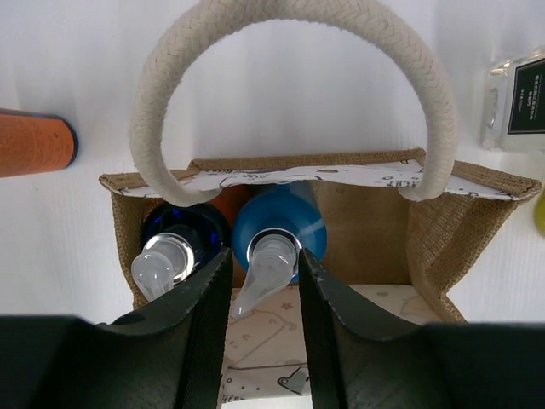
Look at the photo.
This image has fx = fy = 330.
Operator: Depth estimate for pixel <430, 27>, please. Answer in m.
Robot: That's 0.288 m.
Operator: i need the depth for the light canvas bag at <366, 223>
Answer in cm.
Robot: Roughly 32.0 cm from the viewpoint.
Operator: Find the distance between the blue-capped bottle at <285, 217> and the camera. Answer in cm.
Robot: 18.3 cm, roughly.
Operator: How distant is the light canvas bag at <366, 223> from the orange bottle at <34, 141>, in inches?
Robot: It comes to 11.8 in.
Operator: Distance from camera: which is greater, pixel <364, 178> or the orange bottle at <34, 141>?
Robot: I think the orange bottle at <34, 141>.
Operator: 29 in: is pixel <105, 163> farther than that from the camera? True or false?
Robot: false
